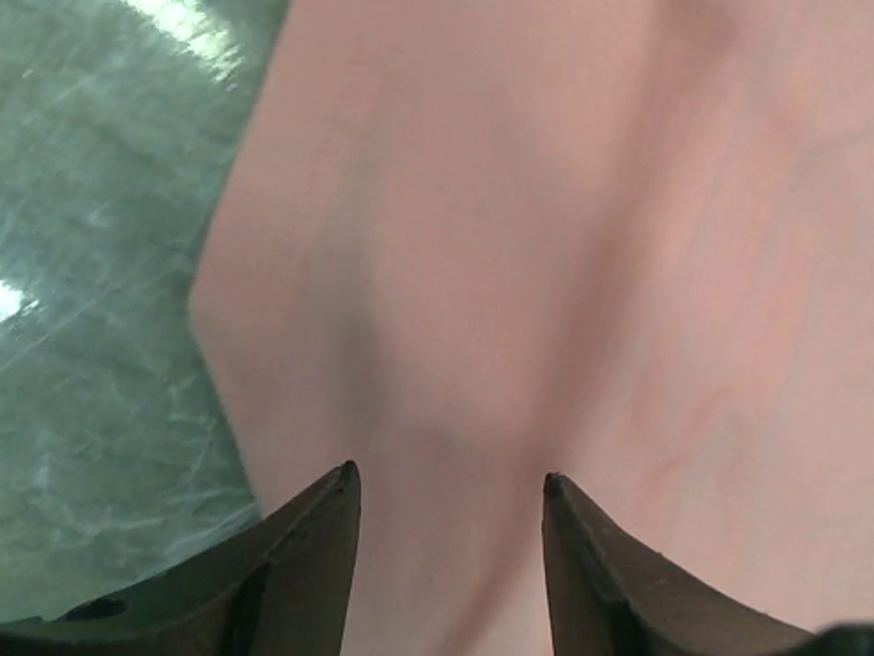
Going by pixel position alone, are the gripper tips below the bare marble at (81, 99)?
Yes.

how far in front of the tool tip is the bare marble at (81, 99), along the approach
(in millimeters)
Roughly 61 mm.

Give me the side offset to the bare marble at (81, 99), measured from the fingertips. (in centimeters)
That's 7.9 cm left.

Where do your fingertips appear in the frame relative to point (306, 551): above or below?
The fingertips appear above point (306, 551) in the frame.

